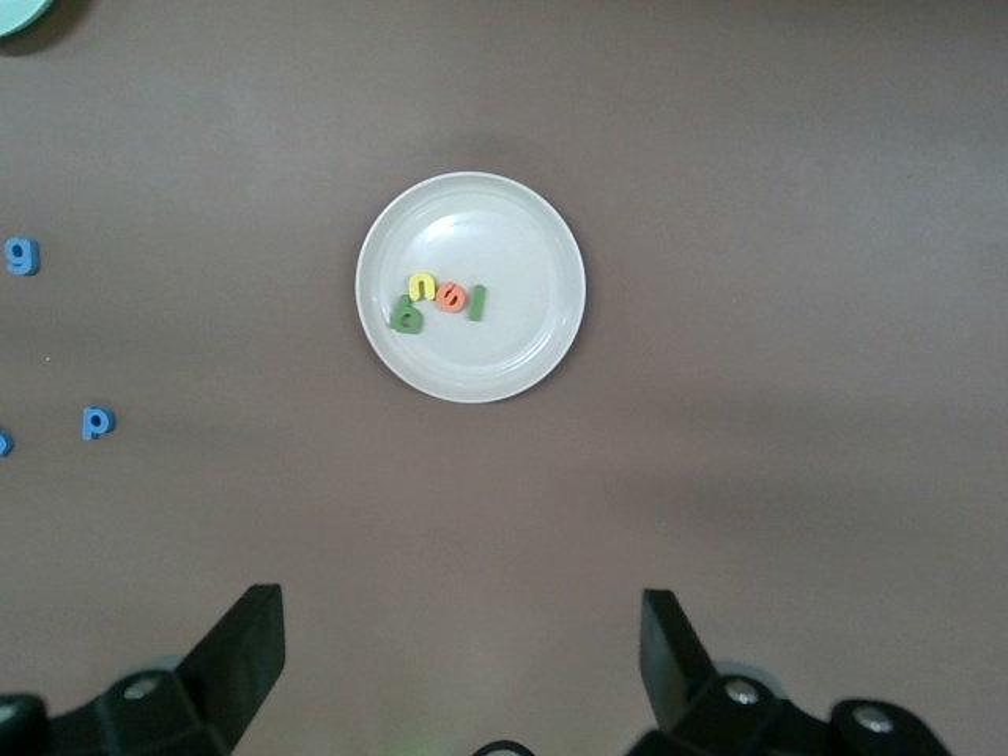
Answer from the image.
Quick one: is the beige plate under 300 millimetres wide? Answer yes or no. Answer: Yes
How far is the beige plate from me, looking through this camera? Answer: ~533 millimetres
